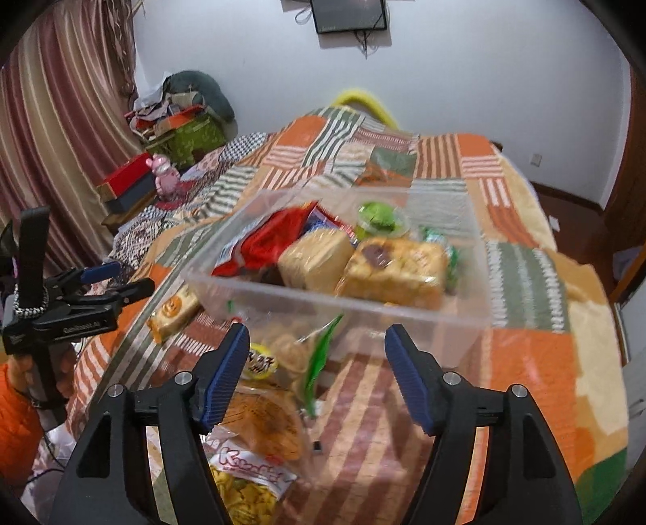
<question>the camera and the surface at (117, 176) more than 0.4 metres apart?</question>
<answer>yes</answer>
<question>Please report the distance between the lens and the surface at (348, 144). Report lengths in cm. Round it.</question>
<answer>57 centimetres</answer>
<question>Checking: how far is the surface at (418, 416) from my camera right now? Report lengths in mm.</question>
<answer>64 millimetres</answer>
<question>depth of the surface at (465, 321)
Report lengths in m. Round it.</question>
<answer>0.12 metres</answer>
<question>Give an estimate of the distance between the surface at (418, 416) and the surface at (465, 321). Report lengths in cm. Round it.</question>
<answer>8 centimetres</answer>
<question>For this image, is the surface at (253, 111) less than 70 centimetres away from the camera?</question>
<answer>no</answer>
